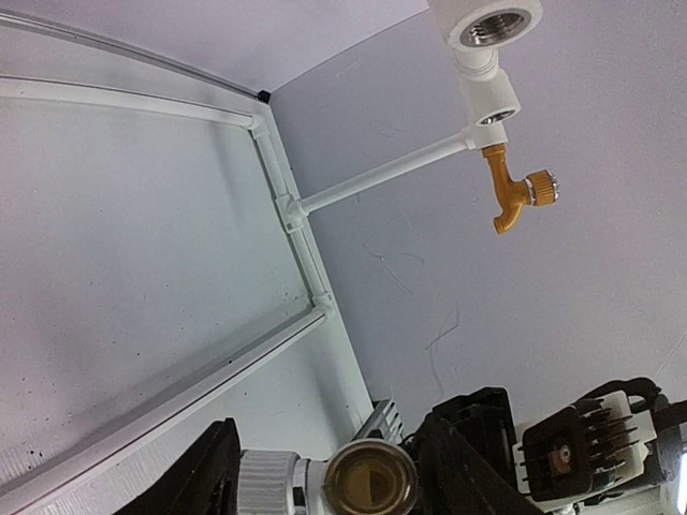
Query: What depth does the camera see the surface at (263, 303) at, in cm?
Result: 55.2 centimetres from the camera.
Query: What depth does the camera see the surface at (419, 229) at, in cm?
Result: 69.4 centimetres from the camera.
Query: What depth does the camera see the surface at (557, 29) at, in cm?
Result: 52.8 centimetres from the camera.
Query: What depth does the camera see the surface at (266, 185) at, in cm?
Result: 66.7 centimetres from the camera.
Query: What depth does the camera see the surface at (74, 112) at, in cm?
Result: 34.0 centimetres from the camera.
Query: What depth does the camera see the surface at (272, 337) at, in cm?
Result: 53.7 centimetres from the camera.
